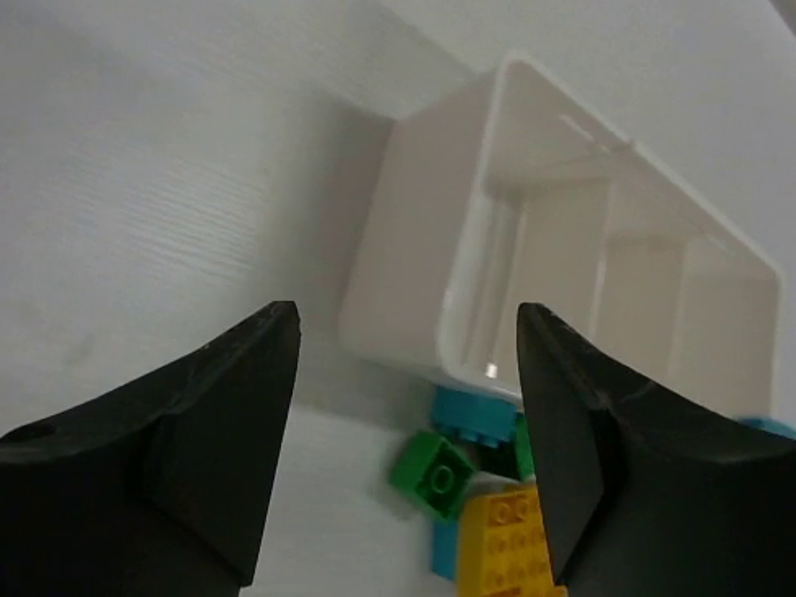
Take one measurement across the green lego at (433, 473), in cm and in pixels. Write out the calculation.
Real span: about 3.9 cm
Edge pixels: (404, 452), (464, 497)
Apparent span = sqrt((464 - 404)^2 + (497 - 452)^2) = 75 px
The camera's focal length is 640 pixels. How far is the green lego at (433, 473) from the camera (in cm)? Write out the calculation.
Distance = focal length * real span / apparent span = 640 * 3.9 / 75 = 33.3 cm
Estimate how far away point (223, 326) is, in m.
0.271
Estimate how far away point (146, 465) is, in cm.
7.1
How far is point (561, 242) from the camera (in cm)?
36.4
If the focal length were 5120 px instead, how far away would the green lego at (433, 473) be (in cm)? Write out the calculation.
Distance = focal length * real span / apparent span = 5120 * 3.9 / 75 = 266.2 cm
